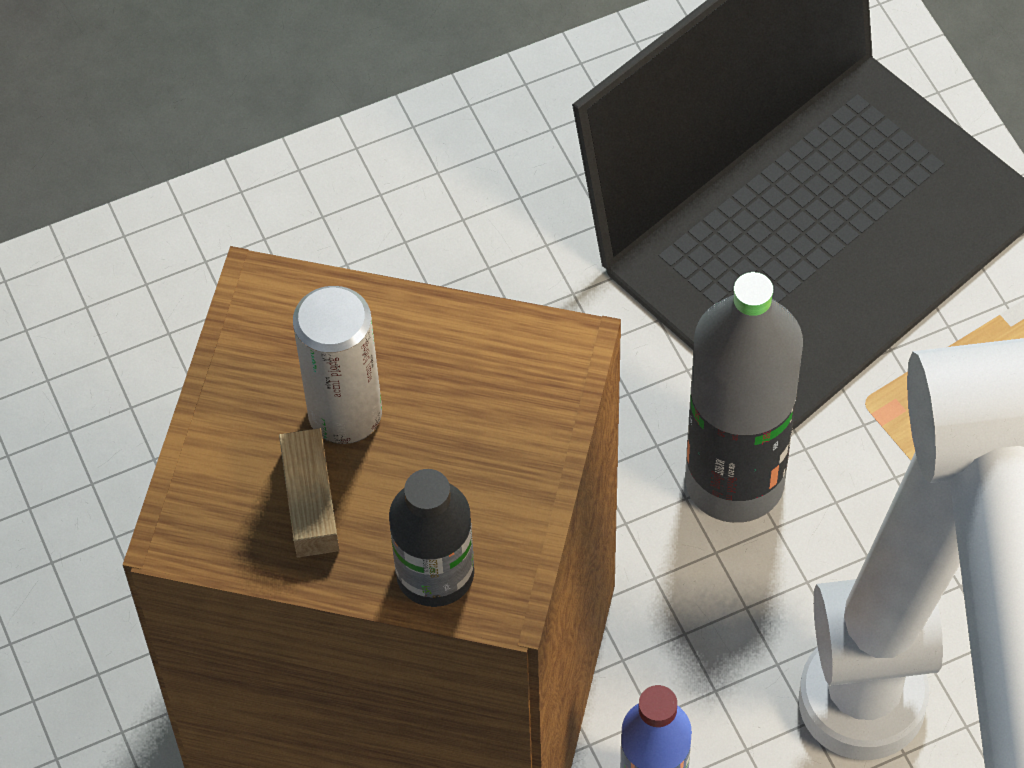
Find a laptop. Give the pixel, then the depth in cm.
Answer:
(788,181), 265.1 cm

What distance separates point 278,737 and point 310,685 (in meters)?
0.118

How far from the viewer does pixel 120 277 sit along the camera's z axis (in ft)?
8.621

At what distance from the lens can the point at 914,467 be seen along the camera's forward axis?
185.5 centimetres

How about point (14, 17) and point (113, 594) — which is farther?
point (14, 17)

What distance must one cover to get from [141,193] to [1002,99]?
1521 millimetres

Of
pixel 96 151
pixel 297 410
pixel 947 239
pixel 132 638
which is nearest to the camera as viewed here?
pixel 297 410

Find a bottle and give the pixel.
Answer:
(656, 732)

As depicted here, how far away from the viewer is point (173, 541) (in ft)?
6.549

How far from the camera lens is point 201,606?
6.587 ft

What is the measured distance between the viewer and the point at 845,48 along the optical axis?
8.801ft

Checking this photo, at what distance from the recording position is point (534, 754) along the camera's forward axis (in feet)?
6.911

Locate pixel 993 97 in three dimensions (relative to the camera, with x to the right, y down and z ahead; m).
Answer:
(0.642, -0.382, 3.805)

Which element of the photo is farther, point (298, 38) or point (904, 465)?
point (298, 38)

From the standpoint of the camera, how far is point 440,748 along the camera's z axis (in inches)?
83.83

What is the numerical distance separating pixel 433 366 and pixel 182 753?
1.389ft

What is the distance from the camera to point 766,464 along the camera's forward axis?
2.405m

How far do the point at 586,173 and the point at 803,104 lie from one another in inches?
11.10

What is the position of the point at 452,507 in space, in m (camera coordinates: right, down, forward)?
(-0.039, 0.082, 1.890)
